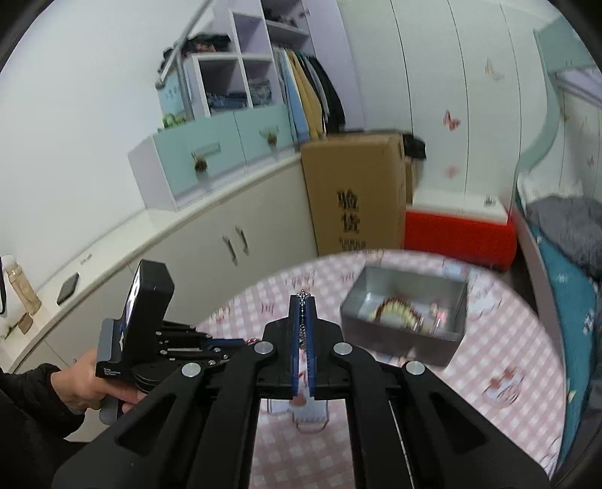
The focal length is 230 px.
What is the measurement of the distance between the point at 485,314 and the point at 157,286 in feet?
1.287

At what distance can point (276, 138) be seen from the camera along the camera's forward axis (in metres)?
1.030

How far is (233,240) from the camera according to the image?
84.1cm

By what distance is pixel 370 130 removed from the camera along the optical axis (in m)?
1.409

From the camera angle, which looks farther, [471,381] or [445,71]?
[445,71]

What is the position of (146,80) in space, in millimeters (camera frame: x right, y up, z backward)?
(-776, 830, -749)

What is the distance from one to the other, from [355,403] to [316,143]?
1.091 m

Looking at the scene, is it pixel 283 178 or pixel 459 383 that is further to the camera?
pixel 283 178

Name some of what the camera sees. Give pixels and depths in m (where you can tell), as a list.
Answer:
- tin (406, 335): 0.210 m
- beaded bracelet (395, 307)

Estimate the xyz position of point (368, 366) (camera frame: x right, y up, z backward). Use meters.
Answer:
(0.023, -0.041, -0.069)

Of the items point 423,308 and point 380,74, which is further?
point 380,74

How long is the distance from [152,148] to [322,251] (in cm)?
100.1

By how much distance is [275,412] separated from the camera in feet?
0.698

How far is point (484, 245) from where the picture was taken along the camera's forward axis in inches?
41.58

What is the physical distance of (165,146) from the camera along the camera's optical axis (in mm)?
638

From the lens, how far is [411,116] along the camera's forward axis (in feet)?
3.988

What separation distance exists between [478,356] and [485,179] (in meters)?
1.485

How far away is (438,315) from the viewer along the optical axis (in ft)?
0.880
